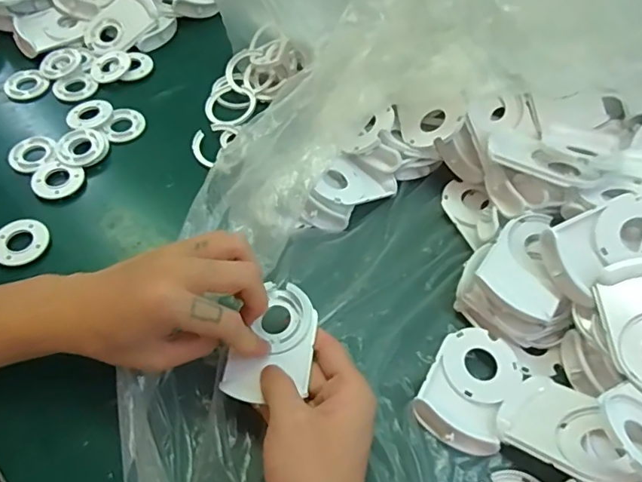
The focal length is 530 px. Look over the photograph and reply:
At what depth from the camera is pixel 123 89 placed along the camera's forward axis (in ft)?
1.749

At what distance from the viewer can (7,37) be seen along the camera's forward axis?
0.564m

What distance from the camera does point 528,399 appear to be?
36.5 cm

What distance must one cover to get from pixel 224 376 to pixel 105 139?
27.1 centimetres

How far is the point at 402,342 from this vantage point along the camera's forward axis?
1.291ft

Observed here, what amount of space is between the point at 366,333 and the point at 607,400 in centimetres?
15.4

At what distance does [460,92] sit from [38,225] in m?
0.372

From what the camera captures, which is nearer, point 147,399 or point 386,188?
point 147,399

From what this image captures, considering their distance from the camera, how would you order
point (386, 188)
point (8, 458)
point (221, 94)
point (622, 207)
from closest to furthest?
point (8, 458) → point (622, 207) → point (386, 188) → point (221, 94)

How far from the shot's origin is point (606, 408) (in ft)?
1.013

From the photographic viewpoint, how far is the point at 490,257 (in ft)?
1.289

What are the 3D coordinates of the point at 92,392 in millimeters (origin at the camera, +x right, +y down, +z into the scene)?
(-159, 105, 354)

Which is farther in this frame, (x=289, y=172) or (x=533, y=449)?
(x=289, y=172)

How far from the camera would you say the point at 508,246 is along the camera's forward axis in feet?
1.304

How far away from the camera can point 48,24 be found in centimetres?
57.1

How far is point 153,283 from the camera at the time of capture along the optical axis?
29.8cm

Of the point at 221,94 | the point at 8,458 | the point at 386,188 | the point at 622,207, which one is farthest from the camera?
the point at 221,94

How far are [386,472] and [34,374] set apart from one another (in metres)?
0.249

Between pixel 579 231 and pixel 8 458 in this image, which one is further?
pixel 579 231

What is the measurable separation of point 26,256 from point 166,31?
1.027 feet

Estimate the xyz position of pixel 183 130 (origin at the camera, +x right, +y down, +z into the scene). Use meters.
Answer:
(-0.133, -0.107, 0.500)

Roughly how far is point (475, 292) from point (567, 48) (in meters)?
0.222

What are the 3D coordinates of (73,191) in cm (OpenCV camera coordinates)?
(-22.0, -4.4, 45.0)
